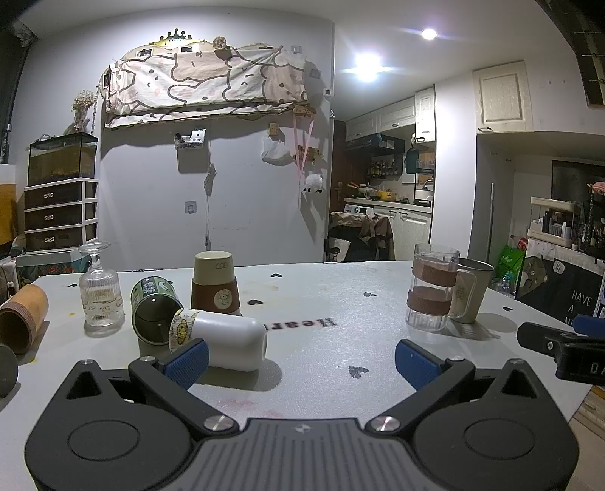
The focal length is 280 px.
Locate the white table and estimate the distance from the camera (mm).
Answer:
(322, 295), 557 mm

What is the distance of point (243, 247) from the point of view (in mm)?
1312

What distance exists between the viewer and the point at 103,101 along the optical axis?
2.873ft

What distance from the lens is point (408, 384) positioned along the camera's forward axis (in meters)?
0.285

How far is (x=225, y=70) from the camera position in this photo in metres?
1.011

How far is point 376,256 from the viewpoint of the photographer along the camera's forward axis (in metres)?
1.587

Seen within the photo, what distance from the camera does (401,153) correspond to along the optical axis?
9.594 ft

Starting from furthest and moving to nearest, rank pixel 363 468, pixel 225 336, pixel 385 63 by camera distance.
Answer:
pixel 385 63
pixel 225 336
pixel 363 468

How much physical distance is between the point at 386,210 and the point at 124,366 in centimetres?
269.1

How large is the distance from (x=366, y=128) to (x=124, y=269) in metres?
2.903

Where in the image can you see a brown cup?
(19, 317)

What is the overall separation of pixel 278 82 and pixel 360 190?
2350mm

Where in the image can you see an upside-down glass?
[99, 293]

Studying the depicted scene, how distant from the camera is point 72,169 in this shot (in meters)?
0.801

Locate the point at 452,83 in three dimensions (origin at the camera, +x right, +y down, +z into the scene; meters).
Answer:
(1.124, -1.430, 1.507)

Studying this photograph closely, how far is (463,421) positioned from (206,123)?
1349 millimetres

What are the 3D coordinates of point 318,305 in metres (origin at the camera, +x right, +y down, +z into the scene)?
(0.029, 0.054, 0.504)

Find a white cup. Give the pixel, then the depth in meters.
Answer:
(226, 339), 0.279 meters

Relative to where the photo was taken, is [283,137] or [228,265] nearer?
[228,265]

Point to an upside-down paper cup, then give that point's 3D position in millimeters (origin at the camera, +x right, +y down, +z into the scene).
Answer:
[214,283], at (-123, 11, 382)

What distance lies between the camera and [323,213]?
1392 mm

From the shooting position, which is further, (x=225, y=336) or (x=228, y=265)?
(x=228, y=265)
